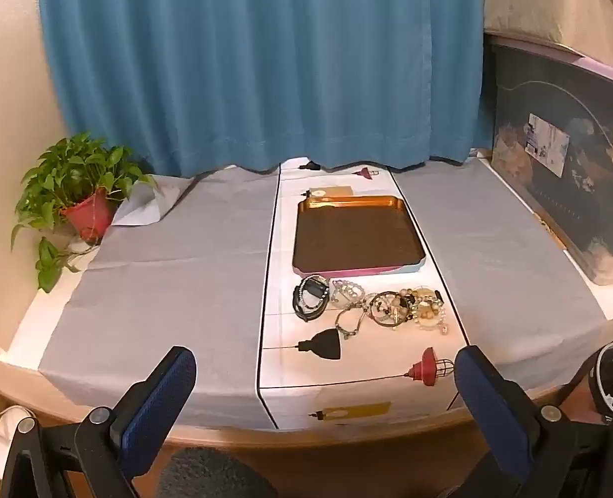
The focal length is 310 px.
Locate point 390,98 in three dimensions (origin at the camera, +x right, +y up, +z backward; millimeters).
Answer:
(213, 391, -706)

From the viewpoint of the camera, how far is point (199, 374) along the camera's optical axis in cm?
42.6

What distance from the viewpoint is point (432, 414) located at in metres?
0.477

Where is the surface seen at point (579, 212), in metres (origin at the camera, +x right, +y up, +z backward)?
(0.591, 0.088, -0.468)

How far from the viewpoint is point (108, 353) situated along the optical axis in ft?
1.511

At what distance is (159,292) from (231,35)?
64.6cm

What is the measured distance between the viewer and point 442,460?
666 millimetres

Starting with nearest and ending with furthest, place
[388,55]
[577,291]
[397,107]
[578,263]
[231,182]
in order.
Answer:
[577,291], [578,263], [388,55], [397,107], [231,182]

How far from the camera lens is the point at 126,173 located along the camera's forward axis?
2.282 feet

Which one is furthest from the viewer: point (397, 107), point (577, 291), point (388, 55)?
point (397, 107)

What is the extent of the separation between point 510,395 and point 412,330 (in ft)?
1.319

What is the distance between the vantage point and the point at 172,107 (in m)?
0.727

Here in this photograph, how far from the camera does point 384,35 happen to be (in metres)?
0.605

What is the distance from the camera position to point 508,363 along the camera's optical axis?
387mm

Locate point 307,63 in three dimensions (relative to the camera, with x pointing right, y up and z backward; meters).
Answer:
(-0.004, 0.482, -0.694)

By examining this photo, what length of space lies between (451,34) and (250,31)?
1.717 feet

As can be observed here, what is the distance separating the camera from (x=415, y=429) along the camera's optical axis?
0.727 m

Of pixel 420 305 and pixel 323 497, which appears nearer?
pixel 420 305

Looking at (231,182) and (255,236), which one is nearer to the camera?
(255,236)

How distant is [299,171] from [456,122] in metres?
0.495

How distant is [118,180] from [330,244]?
569 millimetres

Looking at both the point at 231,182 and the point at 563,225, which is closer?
the point at 563,225

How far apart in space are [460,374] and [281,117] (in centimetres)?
85.2
